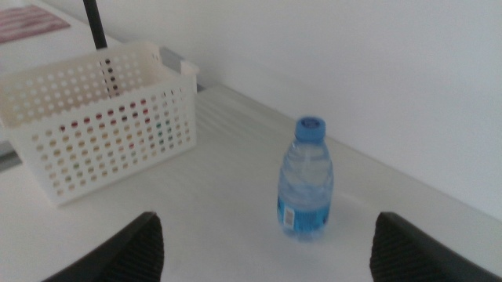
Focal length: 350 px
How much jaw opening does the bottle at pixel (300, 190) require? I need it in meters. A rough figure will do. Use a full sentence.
For the bottle at pixel (300, 190), the width is 0.06 m.
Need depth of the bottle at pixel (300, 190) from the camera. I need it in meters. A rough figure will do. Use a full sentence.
From the viewpoint of this photo, the bottle at pixel (300, 190) is 0.39 m away.
